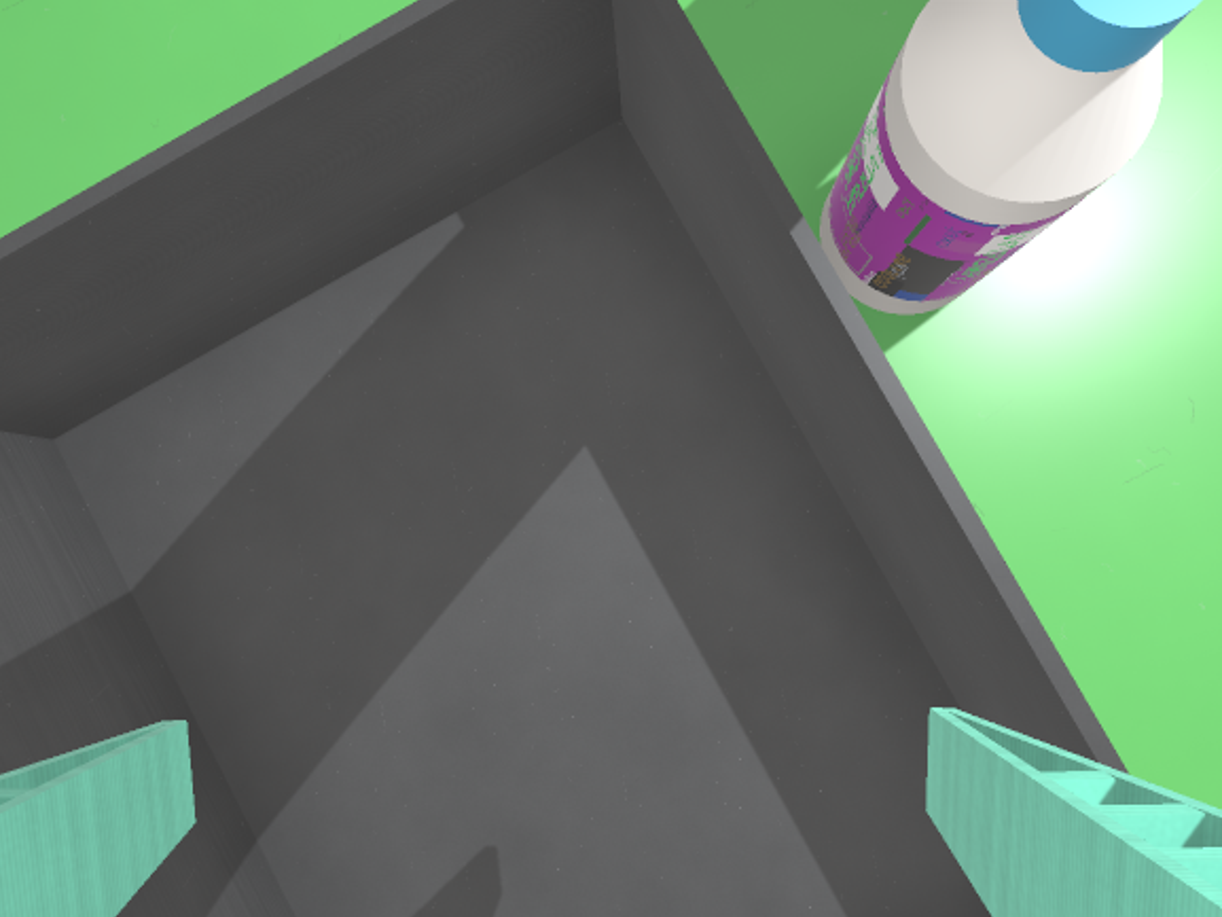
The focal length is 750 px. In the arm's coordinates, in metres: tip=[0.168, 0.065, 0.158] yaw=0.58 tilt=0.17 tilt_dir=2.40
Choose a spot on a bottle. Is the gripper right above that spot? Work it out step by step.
Bottle: at (992, 136)
Where the gripper would land: (616, 632)
Offset right in the image ≈ 0.089 m
Offset up in the image ≈ 0.117 m
Image right, in the arm's axes = (cos(yaw), sin(yaw)) = (cos(0.58), sin(0.58)) = (0.836, 0.548)
Image up, in the arm's axes = (-sin(yaw), cos(yaw)) = (-0.548, 0.836)
Move = offset right × image right + offset up × image up = 0.089 × (0.836, 0.548) + 0.117 × (-0.548, 0.836) = (0.010, 0.147) m
New position = tip + move = (0.168, 0.065) + (0.010, 0.147) = (0.178, 0.212) m
Length of the move = √(0.010² + 0.147²) = 0.147 m
Lined up (within 0.02 m)? 0.147 ≥ 0.02, so no
